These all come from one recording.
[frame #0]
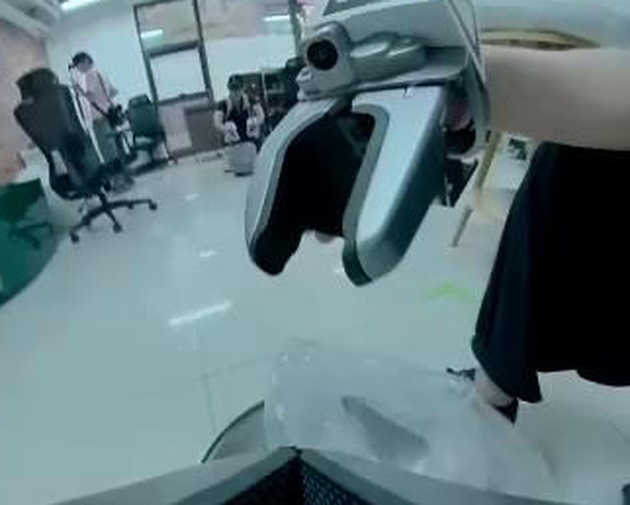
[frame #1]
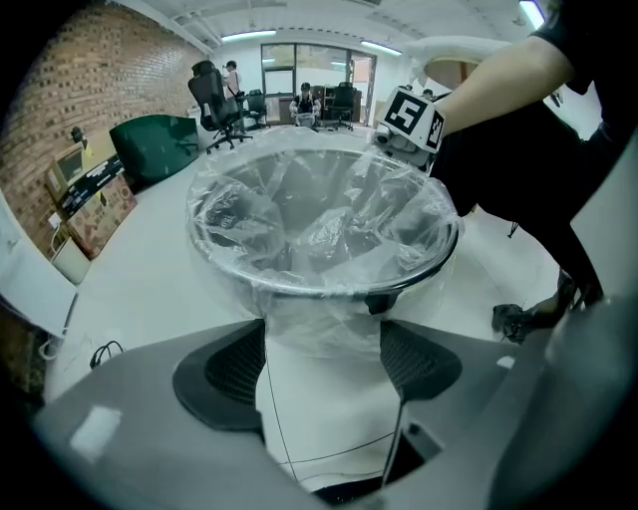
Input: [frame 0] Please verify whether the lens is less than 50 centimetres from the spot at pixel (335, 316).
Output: Nope.
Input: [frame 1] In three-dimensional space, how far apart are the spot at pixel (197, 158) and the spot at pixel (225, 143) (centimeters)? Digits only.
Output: 57.9
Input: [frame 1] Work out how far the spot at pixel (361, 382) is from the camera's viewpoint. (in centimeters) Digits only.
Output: 23.5
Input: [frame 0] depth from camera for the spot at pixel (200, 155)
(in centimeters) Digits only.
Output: 413.2
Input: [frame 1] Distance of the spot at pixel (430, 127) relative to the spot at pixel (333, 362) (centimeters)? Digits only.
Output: 42.6
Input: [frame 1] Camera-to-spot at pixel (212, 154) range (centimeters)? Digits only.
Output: 142.9
